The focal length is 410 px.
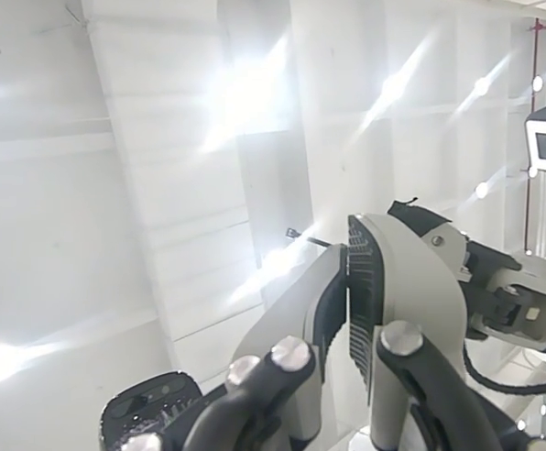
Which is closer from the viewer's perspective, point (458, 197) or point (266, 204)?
point (266, 204)

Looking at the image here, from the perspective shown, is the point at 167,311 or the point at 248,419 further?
the point at 167,311

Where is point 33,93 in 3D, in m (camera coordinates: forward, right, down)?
(2.592, -1.289, -0.729)

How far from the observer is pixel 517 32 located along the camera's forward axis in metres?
5.036

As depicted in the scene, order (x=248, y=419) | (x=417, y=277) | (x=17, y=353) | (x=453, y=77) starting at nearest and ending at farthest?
(x=248, y=419)
(x=417, y=277)
(x=17, y=353)
(x=453, y=77)

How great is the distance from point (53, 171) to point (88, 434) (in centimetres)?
178.6

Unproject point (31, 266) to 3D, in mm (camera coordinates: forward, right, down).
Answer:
(2708, -1381, 253)

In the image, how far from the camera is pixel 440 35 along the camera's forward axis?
14.296 feet

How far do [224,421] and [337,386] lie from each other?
449.7cm

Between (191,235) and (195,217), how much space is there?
0.123m

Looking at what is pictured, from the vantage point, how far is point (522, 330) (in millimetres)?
207

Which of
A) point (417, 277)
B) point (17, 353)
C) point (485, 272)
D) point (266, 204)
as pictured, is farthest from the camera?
point (266, 204)

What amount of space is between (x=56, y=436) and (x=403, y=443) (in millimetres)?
3439

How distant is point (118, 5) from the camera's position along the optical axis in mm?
2536

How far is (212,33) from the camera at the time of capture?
2.878 metres

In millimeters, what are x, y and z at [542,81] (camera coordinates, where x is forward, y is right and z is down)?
(5384, 3943, -2103)

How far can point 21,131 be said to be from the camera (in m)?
2.558

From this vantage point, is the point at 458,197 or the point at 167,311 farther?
the point at 458,197

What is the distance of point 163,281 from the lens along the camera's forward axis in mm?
2887

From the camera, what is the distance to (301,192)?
3.431 m

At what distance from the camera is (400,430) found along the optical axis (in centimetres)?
9.1

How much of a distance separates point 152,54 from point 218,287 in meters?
1.598

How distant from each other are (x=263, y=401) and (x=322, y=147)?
11.429 feet
